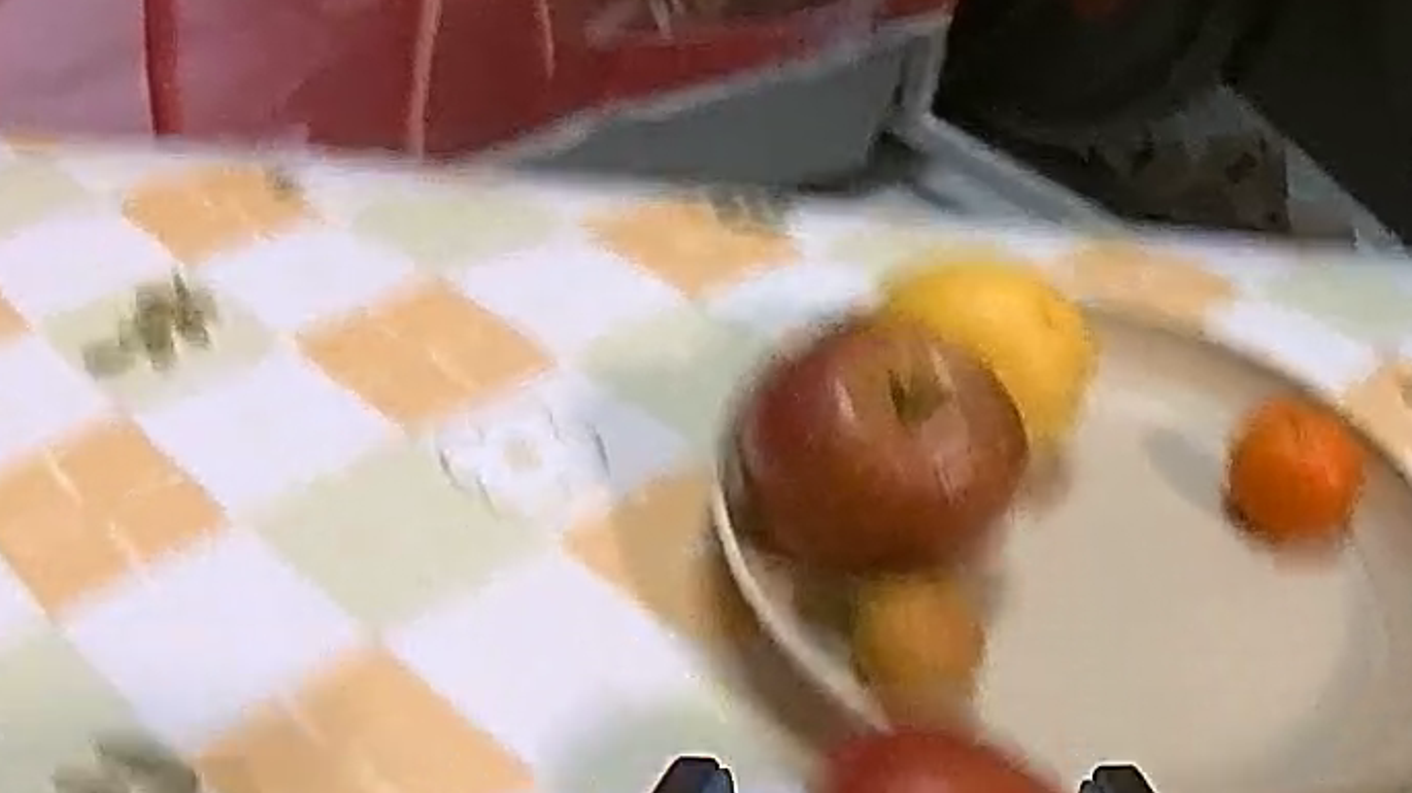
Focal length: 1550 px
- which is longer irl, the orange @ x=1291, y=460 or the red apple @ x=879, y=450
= red apple
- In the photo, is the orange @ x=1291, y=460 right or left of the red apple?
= right
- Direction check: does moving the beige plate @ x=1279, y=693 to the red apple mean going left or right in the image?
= left
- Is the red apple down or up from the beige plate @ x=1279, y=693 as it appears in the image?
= up
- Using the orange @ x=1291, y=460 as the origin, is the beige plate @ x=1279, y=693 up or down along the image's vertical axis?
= down
